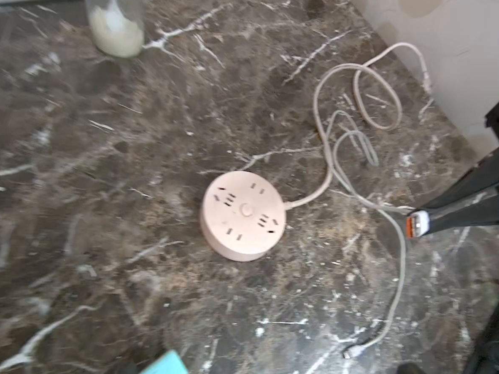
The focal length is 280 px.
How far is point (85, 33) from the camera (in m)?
0.384
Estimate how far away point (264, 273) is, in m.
0.346
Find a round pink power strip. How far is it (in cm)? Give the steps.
Pixel: (244, 205)
Endpoints: (217, 252), (266, 180)
Span in pixels = sqrt((266 - 217)^2 + (252 - 180)^2) = 87 px
Real span ≈ 10.4 cm
Distance = focal length * real span / span in pixels = 280 * 10.4 / 87 = 33.5 cm
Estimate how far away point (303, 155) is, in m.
0.439
